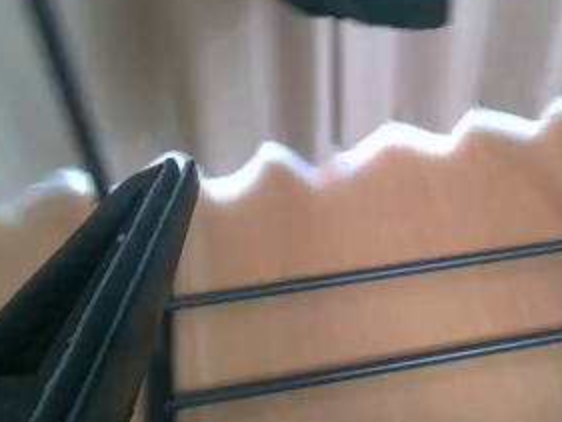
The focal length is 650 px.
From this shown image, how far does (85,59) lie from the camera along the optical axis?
1089 mm

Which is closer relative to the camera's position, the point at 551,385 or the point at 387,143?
the point at 551,385

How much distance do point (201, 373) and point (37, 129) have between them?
1.770 ft

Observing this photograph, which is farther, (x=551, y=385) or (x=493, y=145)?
(x=493, y=145)

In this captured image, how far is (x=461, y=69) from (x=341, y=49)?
0.856ft

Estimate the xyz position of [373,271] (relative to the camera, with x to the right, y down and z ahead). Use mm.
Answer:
(154, 98, 1063)

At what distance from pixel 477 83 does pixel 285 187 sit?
431mm

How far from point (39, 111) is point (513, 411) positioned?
910 millimetres

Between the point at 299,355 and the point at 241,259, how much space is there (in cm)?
22.0

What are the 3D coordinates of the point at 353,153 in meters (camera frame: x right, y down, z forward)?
(0.143, -0.113, 1.258)

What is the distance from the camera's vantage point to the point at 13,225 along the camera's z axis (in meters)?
1.243

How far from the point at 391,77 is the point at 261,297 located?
475 mm

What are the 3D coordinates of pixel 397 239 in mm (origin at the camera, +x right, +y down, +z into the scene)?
(206, 49, 1131)

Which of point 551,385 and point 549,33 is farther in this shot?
point 549,33

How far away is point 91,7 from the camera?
1035 millimetres

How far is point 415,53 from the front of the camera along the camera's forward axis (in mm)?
1159

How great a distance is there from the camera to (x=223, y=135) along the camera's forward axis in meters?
1.191

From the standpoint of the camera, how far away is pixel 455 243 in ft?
3.644

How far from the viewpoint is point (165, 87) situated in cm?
116.0

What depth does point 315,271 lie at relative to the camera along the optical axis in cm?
109.6

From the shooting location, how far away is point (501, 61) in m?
1.213
